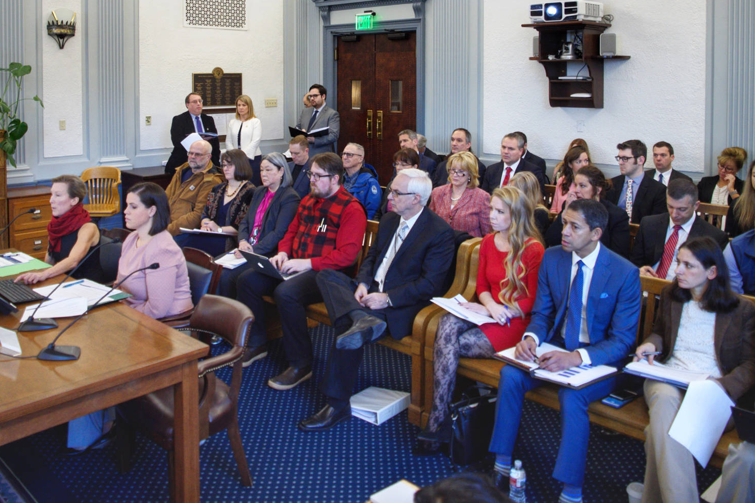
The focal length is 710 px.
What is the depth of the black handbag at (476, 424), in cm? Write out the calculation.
Endpoints: (475, 384), (467, 465)
True size ≈ 37.0 cm
Apparent size = √((475 - 467)² + (465 - 384)²) = 81 px
Distance = focal length × true size / apparent size = 710 × 37.0 / 81 = 324.3 cm
